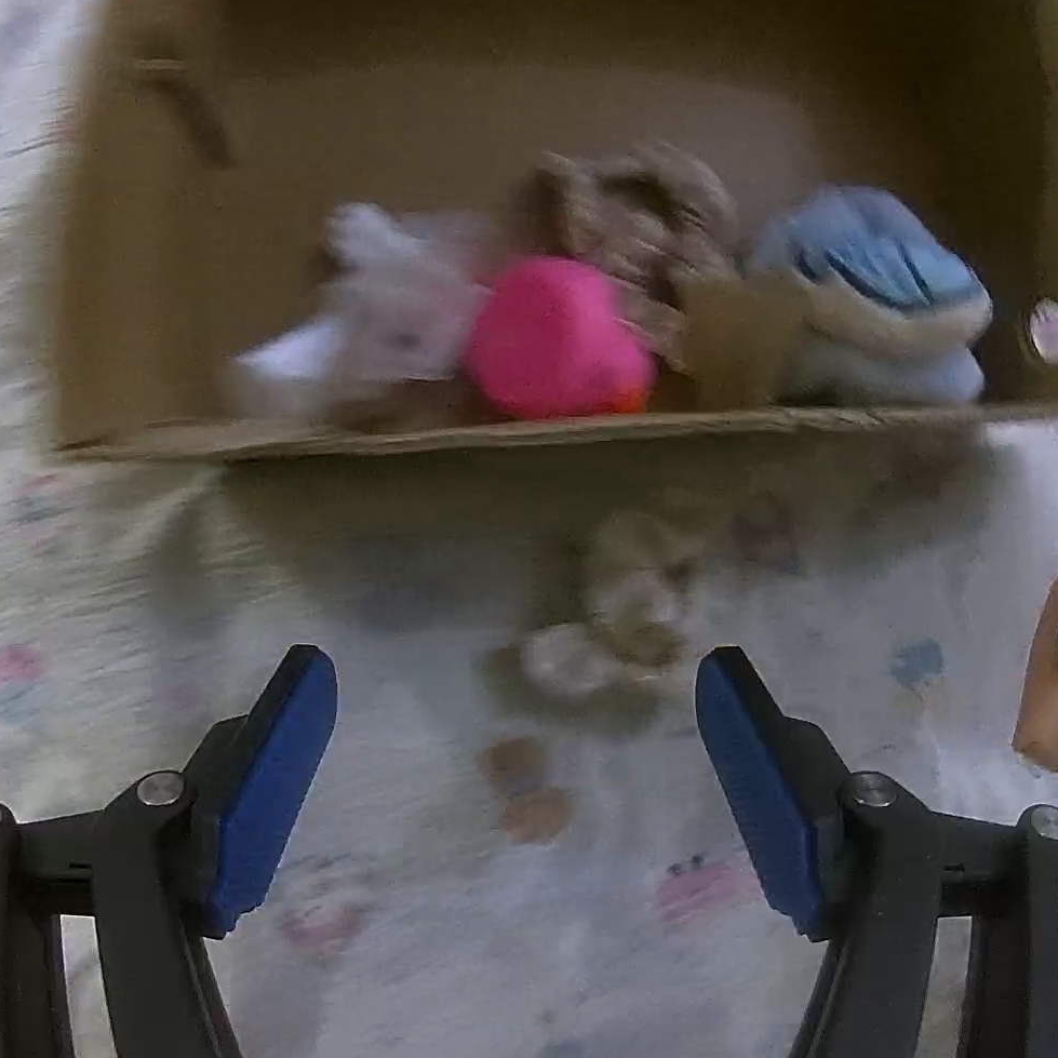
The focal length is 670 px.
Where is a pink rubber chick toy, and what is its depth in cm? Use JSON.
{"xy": [551, 340], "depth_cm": 16.9}
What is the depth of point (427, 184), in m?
0.197
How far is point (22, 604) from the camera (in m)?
0.152
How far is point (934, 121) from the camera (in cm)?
20.9
